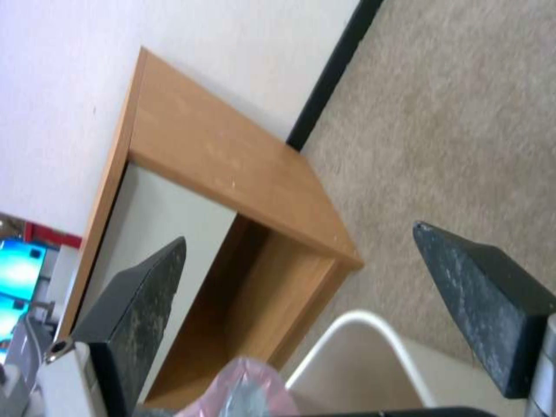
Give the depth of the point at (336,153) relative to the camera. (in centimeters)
70.3 centimeters
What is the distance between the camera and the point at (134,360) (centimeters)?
8.2 centimeters
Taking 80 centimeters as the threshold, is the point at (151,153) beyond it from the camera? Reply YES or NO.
NO
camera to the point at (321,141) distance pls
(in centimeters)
75.7 centimeters
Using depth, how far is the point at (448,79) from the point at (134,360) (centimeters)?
59.7 centimeters
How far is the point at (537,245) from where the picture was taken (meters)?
0.349 meters
